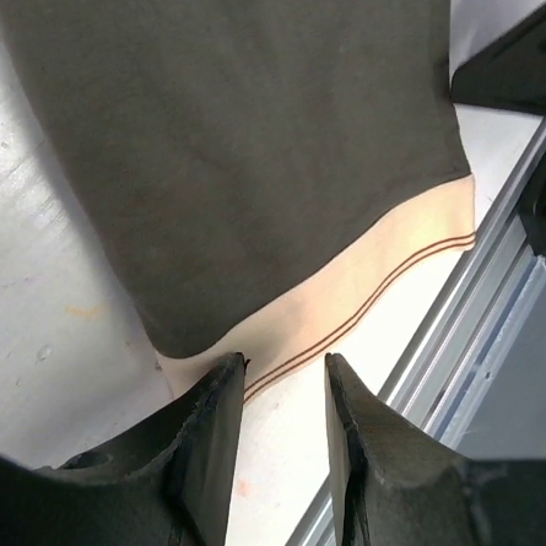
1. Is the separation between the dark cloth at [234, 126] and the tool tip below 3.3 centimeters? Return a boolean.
false
